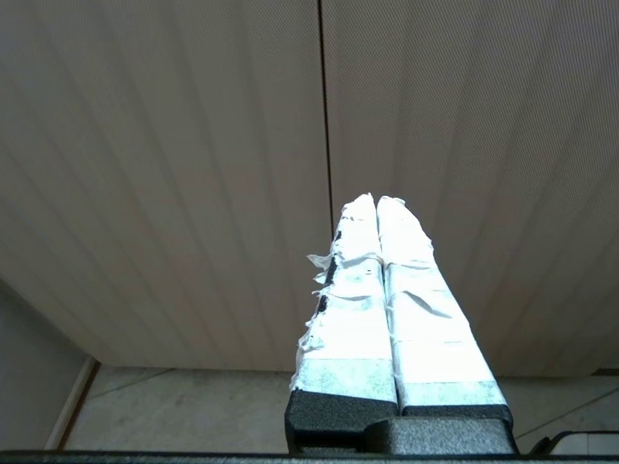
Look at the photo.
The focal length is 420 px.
### From the surface at (144, 372), how far is the surface at (410, 151)? Measure in cm. Just the number.
69.2

### Depth difference? the surface at (91, 276) vs. the surface at (250, 125). Measure in cm. Just the number.
20.1

### Where along the depth axis is the surface at (410, 151), counting from the camera? Measure in cm. Just the number.
34.2

### Say the depth of the surface at (43, 303). Measure in cm. Just the number.
61.5

### What's the distance between the surface at (250, 125) and the surface at (91, 276)? Measure in cm. Just the number.
33.1

